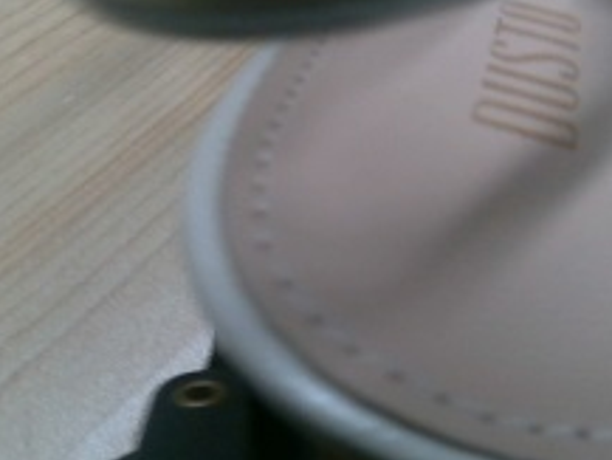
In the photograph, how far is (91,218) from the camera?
0.124m

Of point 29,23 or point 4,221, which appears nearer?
point 4,221

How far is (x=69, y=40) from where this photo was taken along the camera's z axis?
14.5cm

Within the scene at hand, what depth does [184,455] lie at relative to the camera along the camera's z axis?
2.45 inches

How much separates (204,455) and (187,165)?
79mm

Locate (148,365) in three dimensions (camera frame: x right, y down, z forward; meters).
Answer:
(-0.028, 0.025, 0.110)

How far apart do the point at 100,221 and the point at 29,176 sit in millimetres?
19

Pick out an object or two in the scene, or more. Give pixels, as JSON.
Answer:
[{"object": "pink insole", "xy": [514, 249]}]

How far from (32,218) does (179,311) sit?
0.036 meters

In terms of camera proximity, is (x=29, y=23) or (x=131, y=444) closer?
(x=131, y=444)

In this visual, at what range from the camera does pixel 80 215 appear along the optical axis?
0.124 meters

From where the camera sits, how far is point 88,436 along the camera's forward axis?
104 millimetres

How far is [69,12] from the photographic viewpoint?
150 millimetres

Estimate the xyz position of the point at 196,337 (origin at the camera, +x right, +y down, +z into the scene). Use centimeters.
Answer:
(-2.0, 2.0, 11.3)

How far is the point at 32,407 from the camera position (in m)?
0.105

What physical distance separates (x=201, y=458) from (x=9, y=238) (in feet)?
0.258

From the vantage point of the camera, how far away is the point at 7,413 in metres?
0.105

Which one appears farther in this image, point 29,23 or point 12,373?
point 29,23
